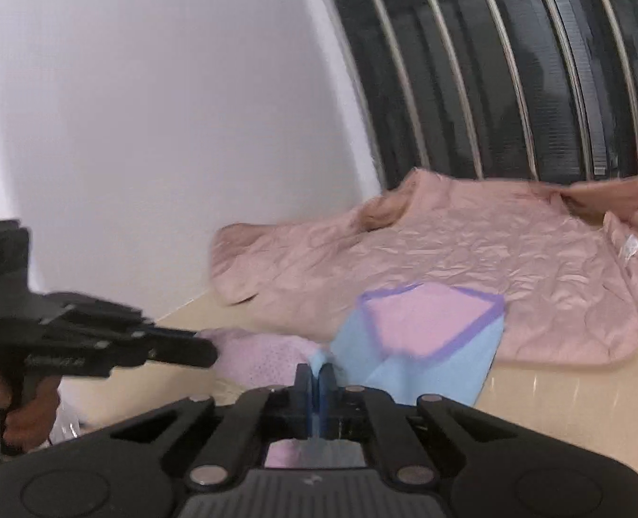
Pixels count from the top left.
How far into the scene is pixel (x=96, y=292), counting from the camera? A rough figure will do.
~0.51 m.

what is the distance from camera to pixel (x=290, y=49) minus the distance to pixel (x=207, y=97)
A rough figure will do.
~0.17 m.

Quick one: pixel (x=538, y=148) nearer the lens than pixel (x=295, y=282)? (Y/N)
N.

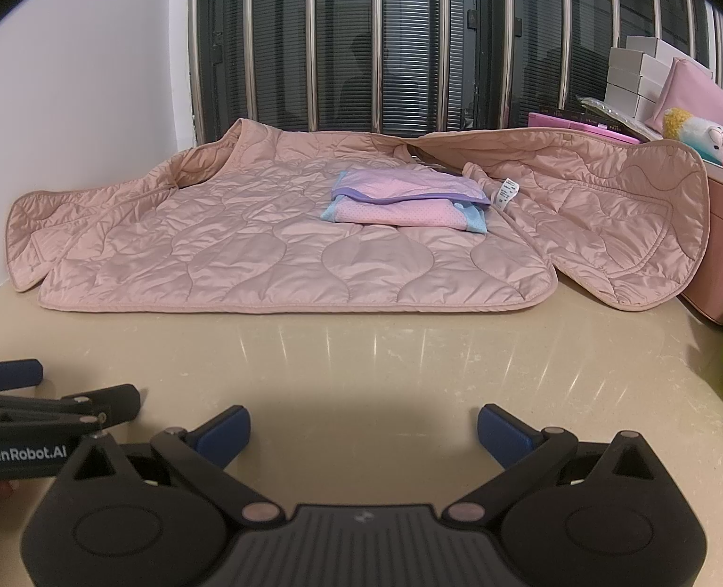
How far into the scene is pixel (x=551, y=209), counting from the camera? A rough figure will do.
~0.42 m.

Quick one: pixel (x=348, y=498) nearer the lens than pixel (x=372, y=362)? (Y/N)
Y.

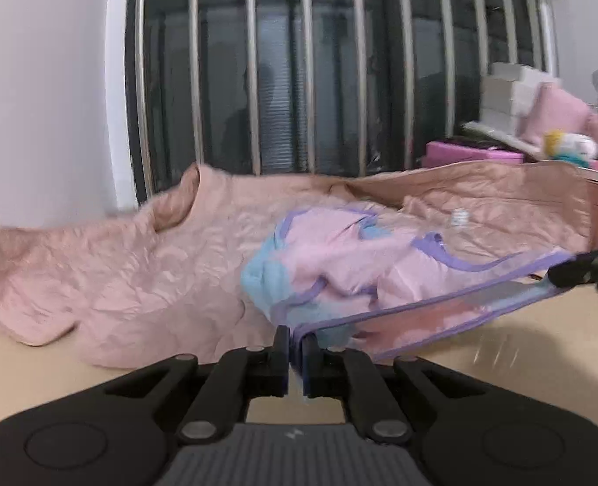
How far into the scene is pixel (x=107, y=205), counting from the camera? A rough figure will do.
~0.74 m.

Quick one: pixel (x=42, y=87) nearer the lens than pixel (x=273, y=81)? (Y/N)
Y.

